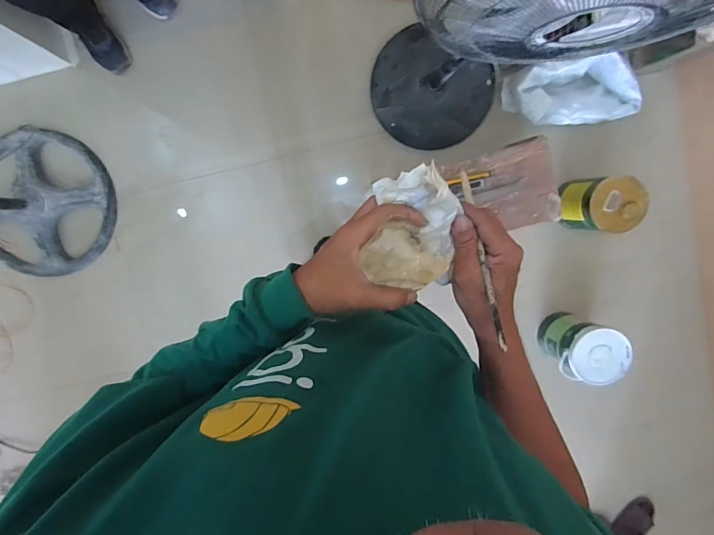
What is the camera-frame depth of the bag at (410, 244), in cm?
40.9
